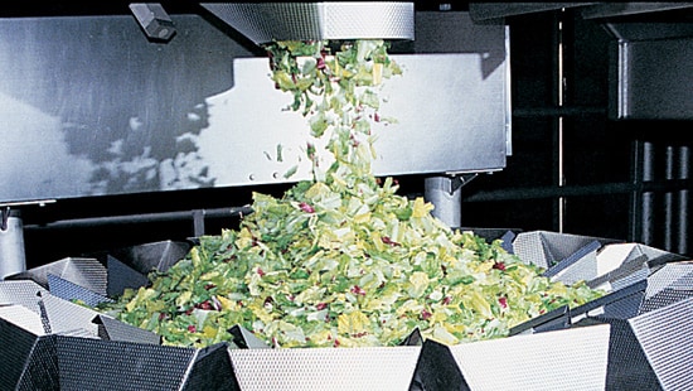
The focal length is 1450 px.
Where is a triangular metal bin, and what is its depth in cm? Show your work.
Location: (553, 246)
Edge pixels: (513, 249), (619, 241)
Size in the image = √((619 − 513)² + (249 − 241)²) = 106 px
Real size ≈ 27.0 cm
Depth = focal length × real size / size in the image = 1450 × 27.0 / 106 = 369.3 cm
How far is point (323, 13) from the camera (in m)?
2.776
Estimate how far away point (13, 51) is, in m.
3.338
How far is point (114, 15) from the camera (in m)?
3.433
